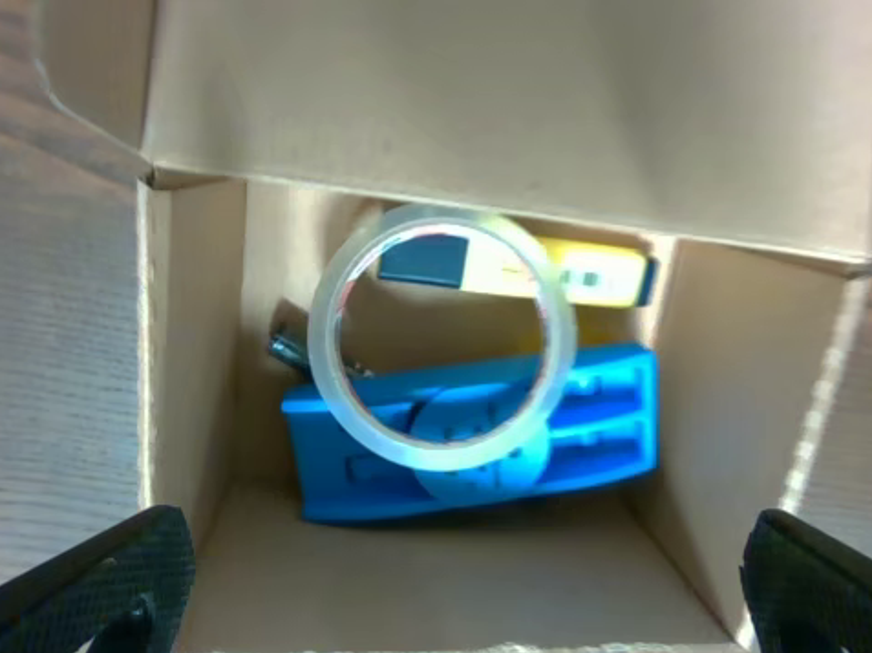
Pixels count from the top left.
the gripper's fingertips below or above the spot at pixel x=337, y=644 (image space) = above
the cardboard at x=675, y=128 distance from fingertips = 4.3 inches
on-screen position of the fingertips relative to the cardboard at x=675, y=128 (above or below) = below
